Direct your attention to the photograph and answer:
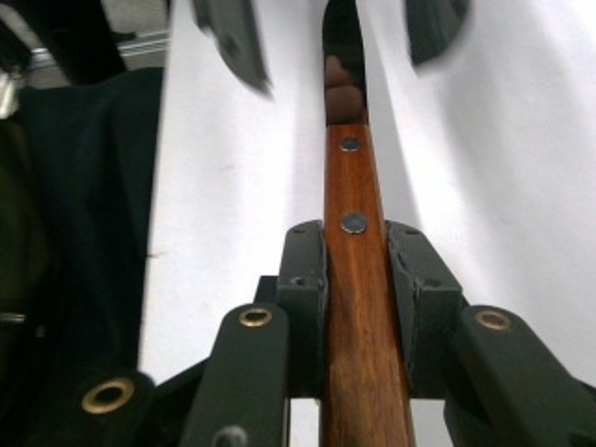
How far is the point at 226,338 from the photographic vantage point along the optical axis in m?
0.064

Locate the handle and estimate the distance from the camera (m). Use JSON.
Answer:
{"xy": [354, 270], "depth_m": 0.083}

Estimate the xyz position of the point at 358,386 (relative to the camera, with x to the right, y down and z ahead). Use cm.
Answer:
(1.0, 2.7, 6.5)

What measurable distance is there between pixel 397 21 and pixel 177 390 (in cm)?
18.3

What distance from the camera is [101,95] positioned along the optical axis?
0.248 m

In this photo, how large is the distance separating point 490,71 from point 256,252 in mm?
122

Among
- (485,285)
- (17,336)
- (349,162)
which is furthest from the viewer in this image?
(17,336)

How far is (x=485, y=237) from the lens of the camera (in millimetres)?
137

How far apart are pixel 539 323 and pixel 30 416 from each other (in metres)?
0.233

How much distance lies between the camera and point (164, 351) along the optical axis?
0.137m

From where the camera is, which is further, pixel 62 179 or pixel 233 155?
pixel 62 179

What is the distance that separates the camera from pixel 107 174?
0.774 feet

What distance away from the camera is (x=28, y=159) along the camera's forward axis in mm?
239

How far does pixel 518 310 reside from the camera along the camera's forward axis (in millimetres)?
125

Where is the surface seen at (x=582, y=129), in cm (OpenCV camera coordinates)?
(10.7, -3.6, 14.9)

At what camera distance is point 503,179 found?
0.474 feet

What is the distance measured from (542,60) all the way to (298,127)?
0.106 meters
